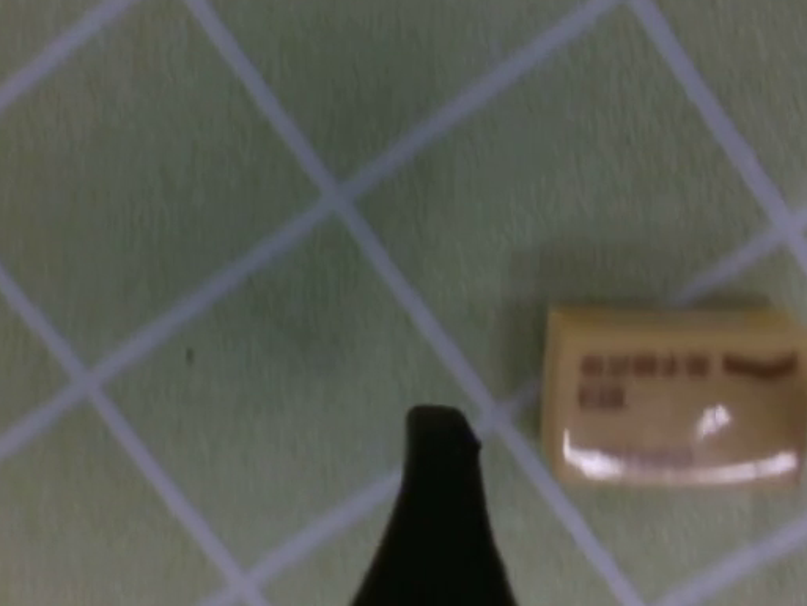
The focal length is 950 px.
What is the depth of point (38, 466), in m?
0.180
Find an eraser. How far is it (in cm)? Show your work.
Pixel: (678, 394)
Endpoints: (677, 487), (679, 309)
Size in the image = √((679 - 677)² + (487 - 309)²) = 178 px
Actual size ≈ 2.9 cm
Depth = focal length × actual size / size in the image = 950 × 2.9 / 178 = 15.5 cm
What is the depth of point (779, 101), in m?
0.151
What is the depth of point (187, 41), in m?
0.161
